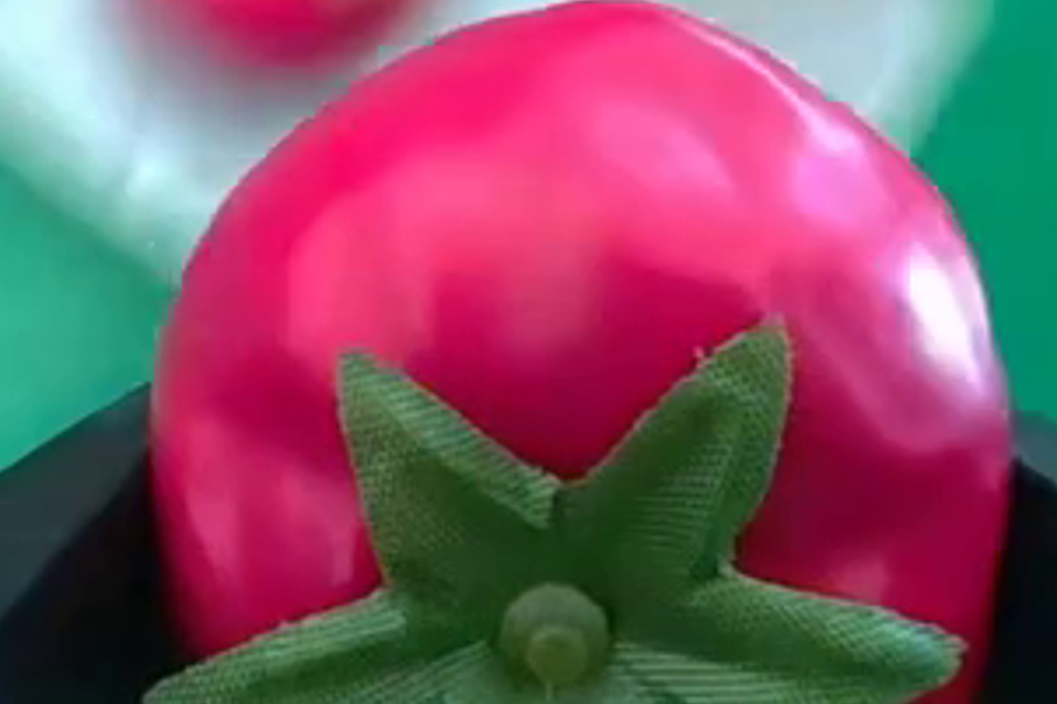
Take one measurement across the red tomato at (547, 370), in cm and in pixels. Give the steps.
Actual span ≈ 5.6 cm
Edges: (198, 250), (1002, 528)
Span in the image = √((1002 − 198)² + (528 − 250)²) = 851 px
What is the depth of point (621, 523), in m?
0.06
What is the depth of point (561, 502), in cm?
6.3
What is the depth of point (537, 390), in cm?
6.5
